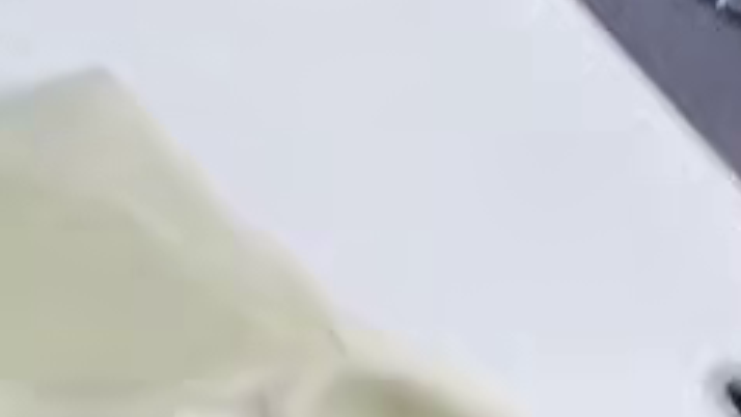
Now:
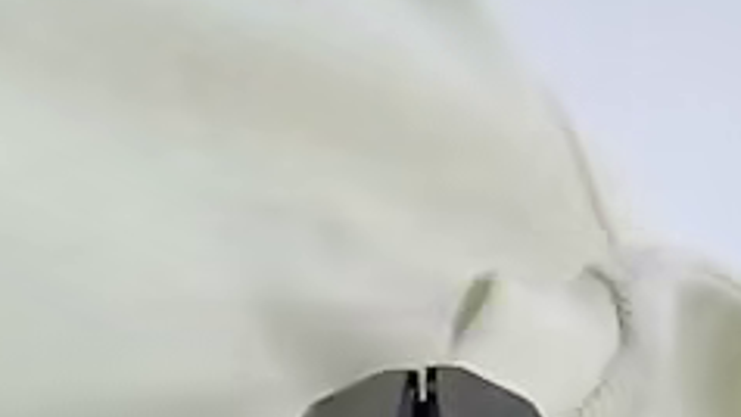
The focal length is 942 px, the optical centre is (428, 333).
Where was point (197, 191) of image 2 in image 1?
out of view
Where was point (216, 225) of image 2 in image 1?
out of view
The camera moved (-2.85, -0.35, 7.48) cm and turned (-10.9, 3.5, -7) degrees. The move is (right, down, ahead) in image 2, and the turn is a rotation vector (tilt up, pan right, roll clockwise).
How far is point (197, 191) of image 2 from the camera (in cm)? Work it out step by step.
Match in image 1: out of view, so can't triangulate
Depth by eye ≈ 12.7 cm
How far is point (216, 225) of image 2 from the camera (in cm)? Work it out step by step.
Match in image 1: out of view, so can't triangulate
Depth by eye ≈ 12.6 cm
